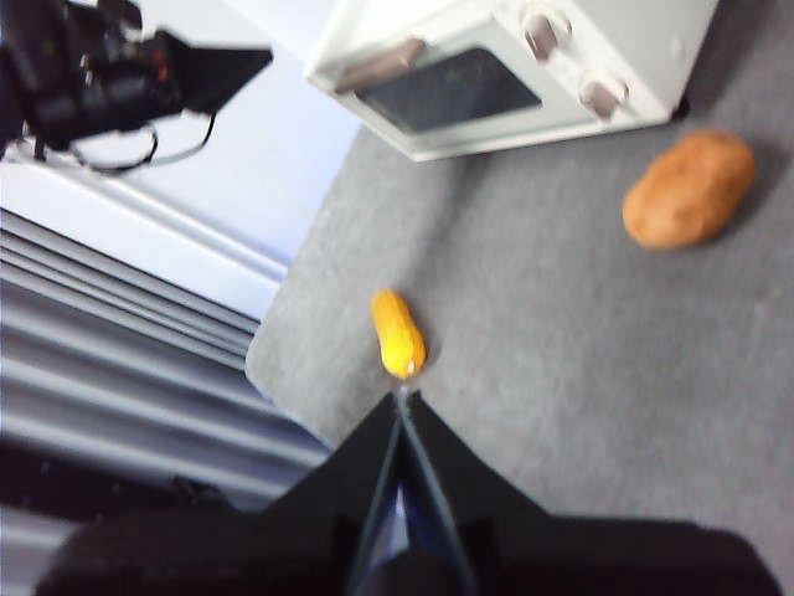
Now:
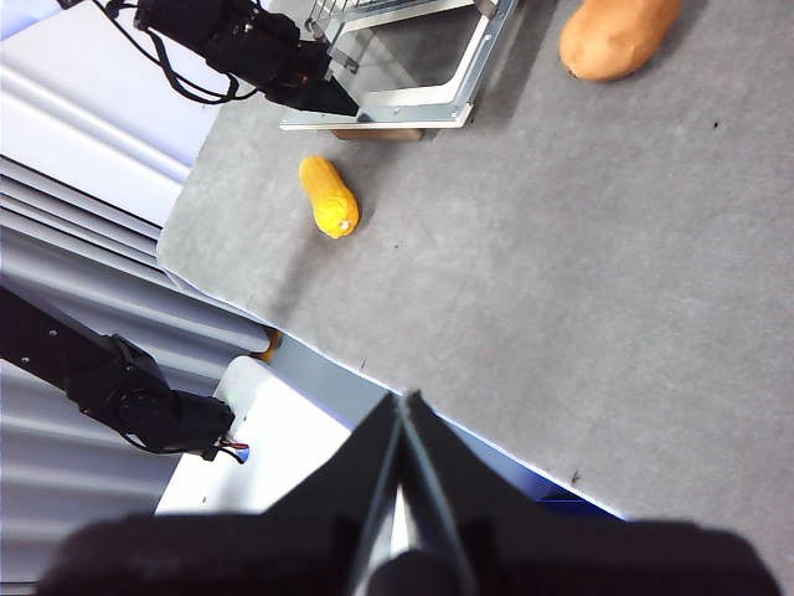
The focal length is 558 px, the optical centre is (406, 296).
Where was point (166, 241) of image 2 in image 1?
[255, 353]
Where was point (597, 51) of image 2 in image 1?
[662, 225]
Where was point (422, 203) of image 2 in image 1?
[488, 349]
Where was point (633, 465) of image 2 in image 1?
out of view
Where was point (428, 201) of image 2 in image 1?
[494, 349]
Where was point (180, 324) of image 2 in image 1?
[268, 412]
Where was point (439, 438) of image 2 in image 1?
on the gripper
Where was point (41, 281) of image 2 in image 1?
[147, 372]
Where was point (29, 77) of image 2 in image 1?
[148, 193]
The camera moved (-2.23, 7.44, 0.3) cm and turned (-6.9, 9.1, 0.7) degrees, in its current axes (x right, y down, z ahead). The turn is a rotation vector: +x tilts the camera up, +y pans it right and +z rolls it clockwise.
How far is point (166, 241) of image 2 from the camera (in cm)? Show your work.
Match in image 1: (255, 353)
Lens distortion: small
Without the rotation = (255, 353) rotated by (6.9, -9.1, -0.7) degrees = (156, 289)
Shift in y = 289 - 241 = 48 px
Pixels from centre = 289 - 296 = -7 px
Depth = (focal length * move down - pixels from centre * move ahead) / shift = (558 * 7.44 - (-7) * 0.3) / 48 = (4151.52 - (-2.1)) / 48 = 4153.62 / 48 = 86.5 cm
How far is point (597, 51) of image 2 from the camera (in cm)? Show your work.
Match in image 1: (662, 225)
Lens distortion: small
Without the rotation = (662, 225) rotated by (6.9, -9.1, -0.7) degrees = (564, 159)
Shift in y = 159 - 51 = 108 px
Pixels from centre = 159 - 296 = -137 px
Depth = (focal length * move down - pixels from centre * move ahead) / shift = (558 * 7.44 - (-137) * 0.3) / 108 = (4151.52 - (-41.1)) / 108 = 4192.62 / 108 = 38.8 cm
